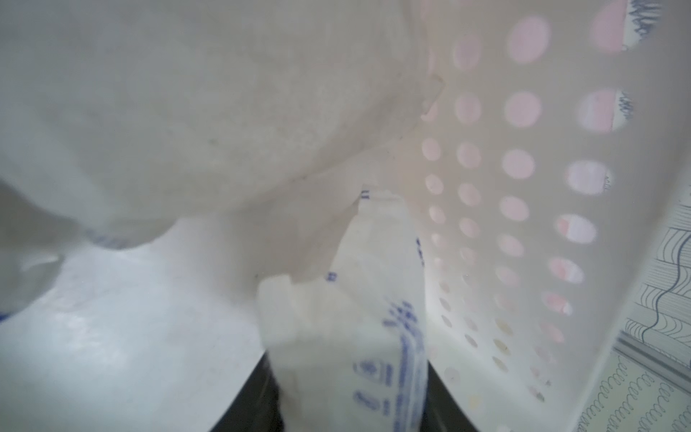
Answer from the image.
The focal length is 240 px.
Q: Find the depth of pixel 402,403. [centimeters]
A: About 6.5 cm.
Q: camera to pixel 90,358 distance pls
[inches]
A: Looks like 3.3 in.
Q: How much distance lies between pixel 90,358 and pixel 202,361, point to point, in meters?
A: It comes to 0.036 m.
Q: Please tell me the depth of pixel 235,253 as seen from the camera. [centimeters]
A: Roughly 9.4 cm from the viewpoint.
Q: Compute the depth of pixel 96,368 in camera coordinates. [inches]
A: Estimated at 3.3 in.
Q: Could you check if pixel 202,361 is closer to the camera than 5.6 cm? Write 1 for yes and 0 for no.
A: 0
